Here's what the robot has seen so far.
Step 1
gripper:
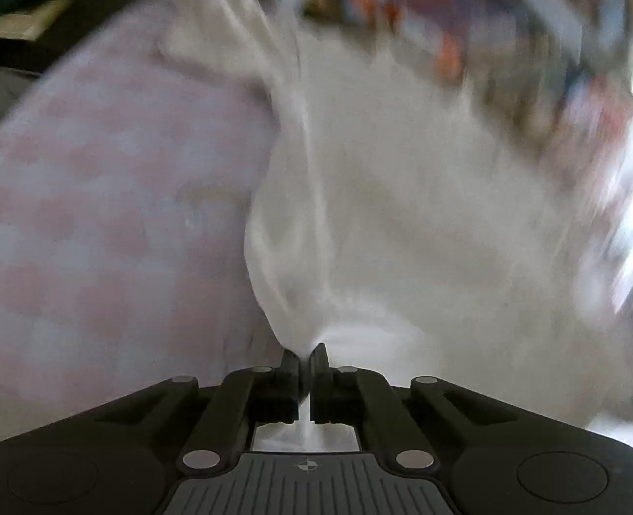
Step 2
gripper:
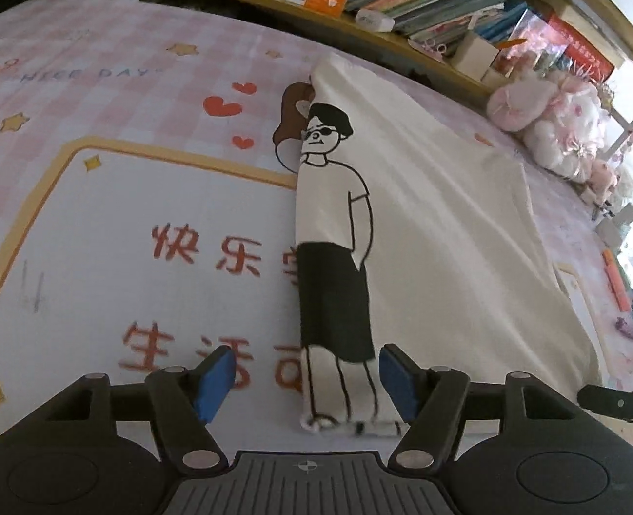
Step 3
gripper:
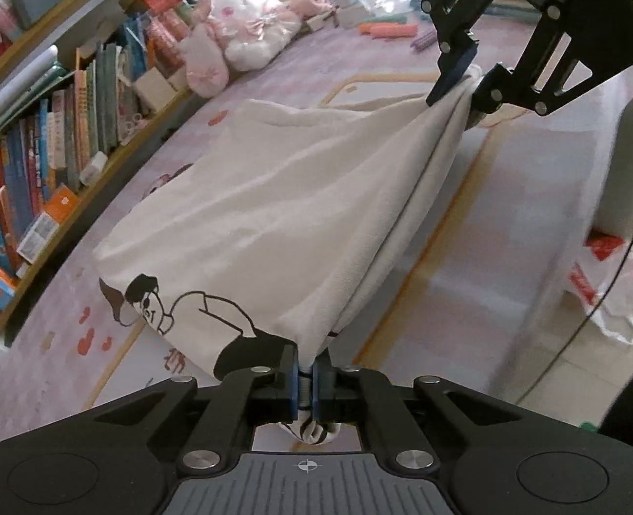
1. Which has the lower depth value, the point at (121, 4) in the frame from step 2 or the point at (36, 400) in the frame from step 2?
The point at (36, 400) in the frame from step 2
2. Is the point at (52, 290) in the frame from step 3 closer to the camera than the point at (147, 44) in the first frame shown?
No
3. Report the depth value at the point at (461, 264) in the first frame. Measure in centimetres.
29.4 cm
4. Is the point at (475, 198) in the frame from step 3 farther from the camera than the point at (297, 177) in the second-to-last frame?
No
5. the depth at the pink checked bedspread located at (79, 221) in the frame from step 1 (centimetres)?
19.1 cm
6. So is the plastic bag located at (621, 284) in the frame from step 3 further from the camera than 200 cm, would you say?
No
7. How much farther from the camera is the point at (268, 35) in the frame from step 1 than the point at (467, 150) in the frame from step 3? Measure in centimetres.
14.7 cm
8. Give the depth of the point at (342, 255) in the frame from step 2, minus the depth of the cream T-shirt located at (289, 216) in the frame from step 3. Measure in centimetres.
-3.5 cm
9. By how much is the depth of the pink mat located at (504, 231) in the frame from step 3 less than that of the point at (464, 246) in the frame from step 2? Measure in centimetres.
5.4 cm
